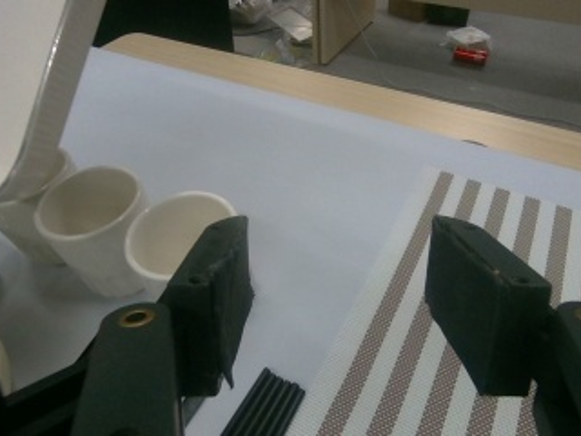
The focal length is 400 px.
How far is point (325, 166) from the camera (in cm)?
34.9
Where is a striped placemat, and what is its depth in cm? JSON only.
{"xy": [393, 387], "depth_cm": 22.1}
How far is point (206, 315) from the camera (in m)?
0.07
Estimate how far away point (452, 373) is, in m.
0.22
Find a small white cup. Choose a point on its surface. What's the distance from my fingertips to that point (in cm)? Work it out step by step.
Where the fingertips would meet: at (334, 242), depth ≈ 11.2 cm
Small white cup: at (88, 209), depth ≈ 26.5 cm
Ahead = object depth - fingertip depth = 26.5 - 11.2 = 15.3 cm
Right of the fingertips ≈ -15.4 cm
Down from the fingertips ≈ -1.3 cm
Straight-line distance = √(ahead² + right² + down²) = √(15.3² + (-15.4)² + (-1.3)²) = 21.7 cm
